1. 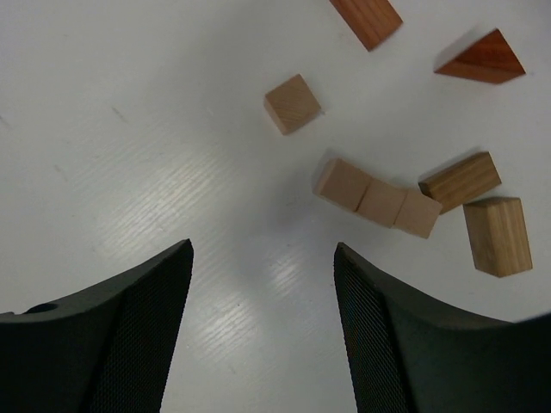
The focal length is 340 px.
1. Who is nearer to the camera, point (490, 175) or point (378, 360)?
point (378, 360)
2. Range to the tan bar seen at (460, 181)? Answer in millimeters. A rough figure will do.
272 millimeters
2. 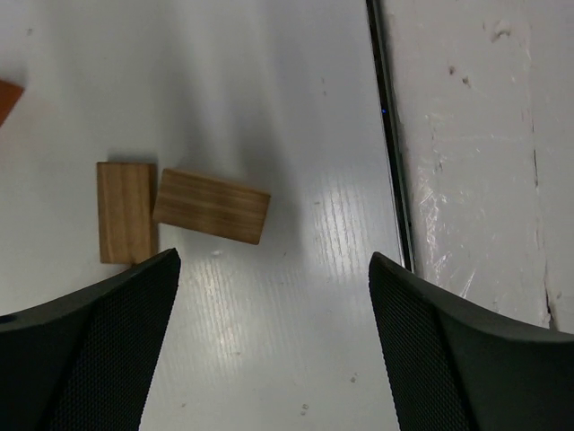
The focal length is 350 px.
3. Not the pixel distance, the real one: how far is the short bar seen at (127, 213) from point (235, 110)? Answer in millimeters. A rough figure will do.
89 millimeters
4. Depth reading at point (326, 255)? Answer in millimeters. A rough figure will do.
231 millimeters
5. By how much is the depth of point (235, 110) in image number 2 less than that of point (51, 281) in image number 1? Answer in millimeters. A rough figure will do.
54 millimeters
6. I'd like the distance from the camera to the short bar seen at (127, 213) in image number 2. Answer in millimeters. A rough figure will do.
202 millimeters
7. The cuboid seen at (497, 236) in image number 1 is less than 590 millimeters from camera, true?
yes
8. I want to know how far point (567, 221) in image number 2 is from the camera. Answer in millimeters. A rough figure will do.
244 millimeters
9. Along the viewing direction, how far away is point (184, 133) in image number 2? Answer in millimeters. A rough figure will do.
212 millimeters
